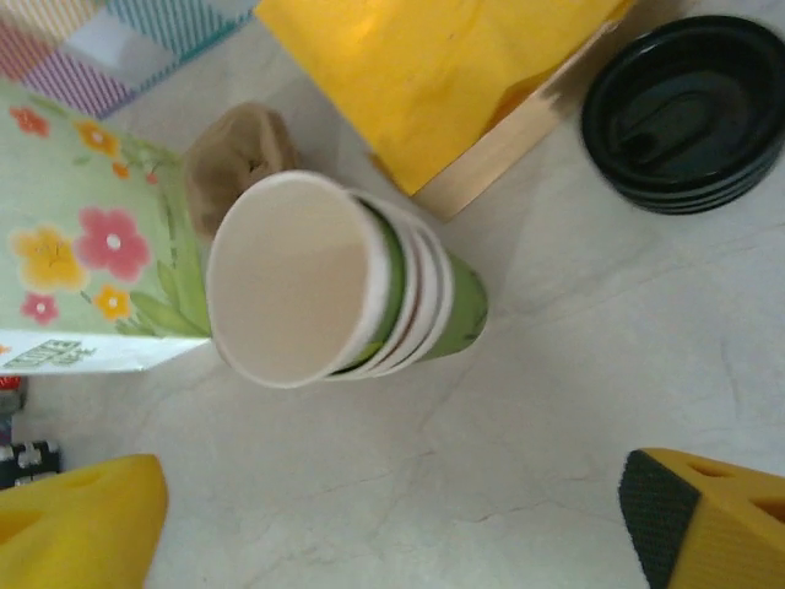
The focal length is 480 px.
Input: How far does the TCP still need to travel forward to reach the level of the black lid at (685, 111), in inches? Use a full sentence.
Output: The approach-axis offset between the TCP and the black lid at (685, 111) is 7.7 in.
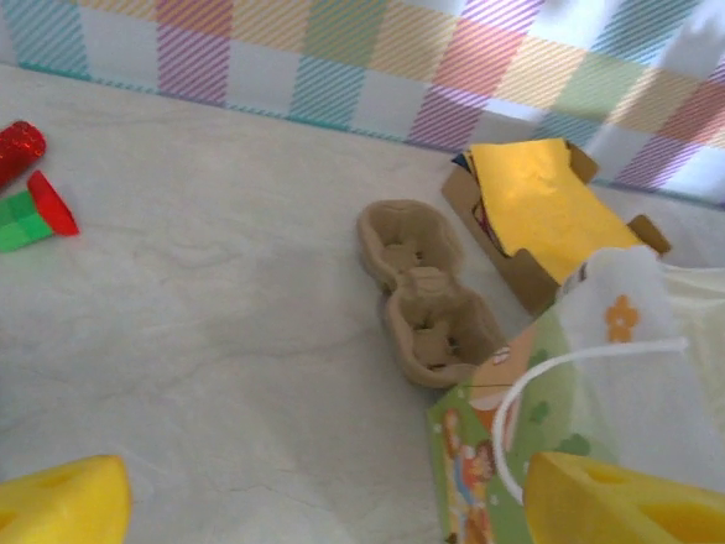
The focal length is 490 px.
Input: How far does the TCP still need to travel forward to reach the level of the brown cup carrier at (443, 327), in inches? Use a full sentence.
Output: The approach-axis offset between the TCP and the brown cup carrier at (443, 327) is 14.4 in.
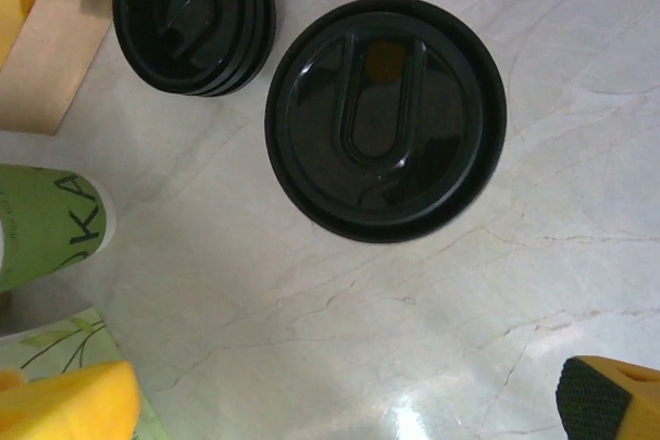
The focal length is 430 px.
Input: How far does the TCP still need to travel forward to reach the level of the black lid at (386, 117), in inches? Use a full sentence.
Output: The approach-axis offset between the TCP and the black lid at (386, 117) is 3.0 in.
